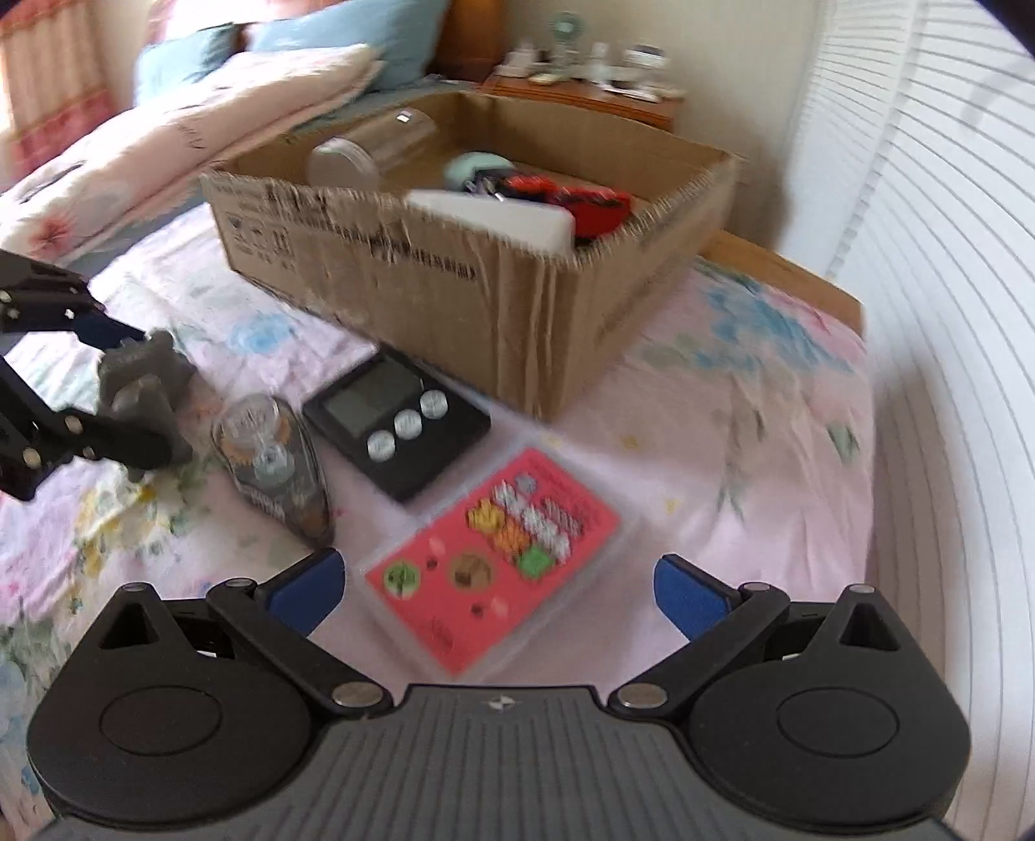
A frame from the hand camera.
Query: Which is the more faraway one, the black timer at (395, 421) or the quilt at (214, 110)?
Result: The quilt.
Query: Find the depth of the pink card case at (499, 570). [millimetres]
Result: 149 millimetres.
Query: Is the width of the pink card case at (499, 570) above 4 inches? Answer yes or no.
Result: No.
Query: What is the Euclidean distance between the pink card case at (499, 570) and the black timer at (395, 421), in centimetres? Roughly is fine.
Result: 7 centimetres.
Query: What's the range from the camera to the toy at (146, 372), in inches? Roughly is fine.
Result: 7 inches.
